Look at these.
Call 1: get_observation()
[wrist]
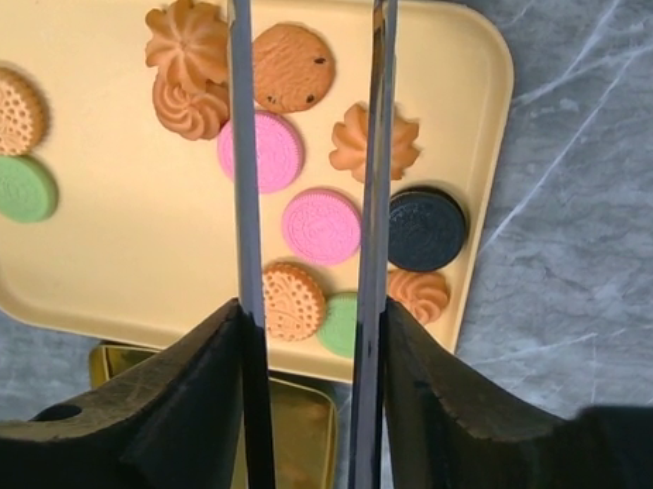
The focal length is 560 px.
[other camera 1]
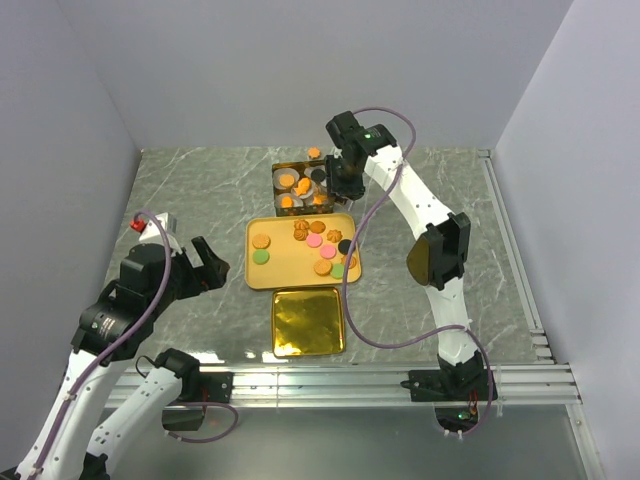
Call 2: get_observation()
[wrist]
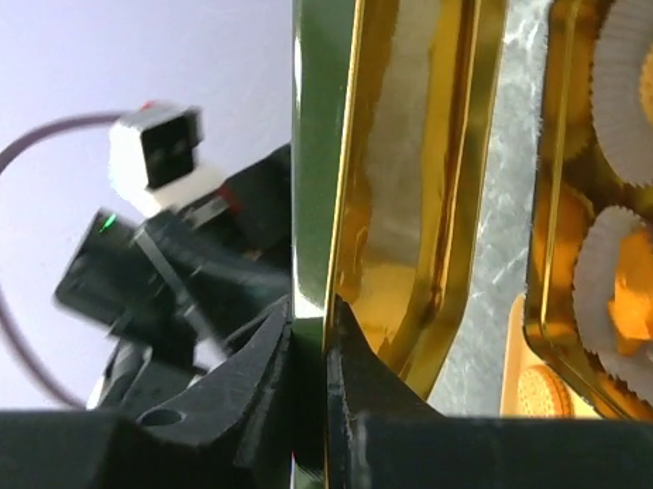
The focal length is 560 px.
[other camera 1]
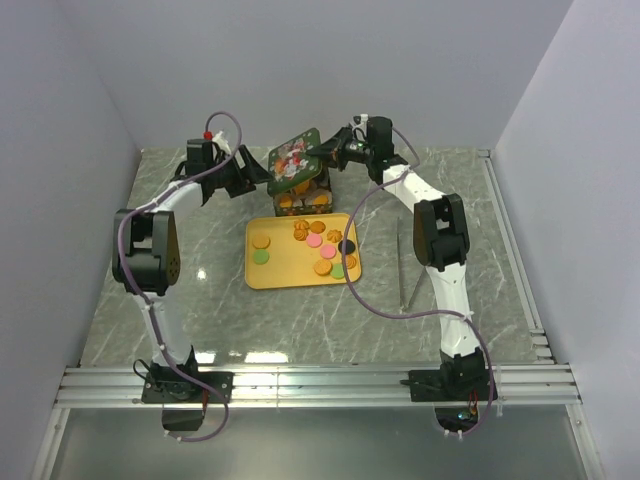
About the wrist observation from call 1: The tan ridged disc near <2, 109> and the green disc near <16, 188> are five centimetres apart.
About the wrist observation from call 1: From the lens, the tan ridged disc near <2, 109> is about thirty centimetres away.
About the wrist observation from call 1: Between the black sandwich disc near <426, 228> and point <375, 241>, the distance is fifteen centimetres.
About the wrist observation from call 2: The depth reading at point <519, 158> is thirty-eight centimetres.
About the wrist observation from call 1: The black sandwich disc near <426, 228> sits twenty-eight centimetres from the camera.
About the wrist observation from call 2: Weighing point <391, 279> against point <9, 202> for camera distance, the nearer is point <391, 279>.
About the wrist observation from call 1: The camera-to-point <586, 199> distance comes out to twenty-seven centimetres.
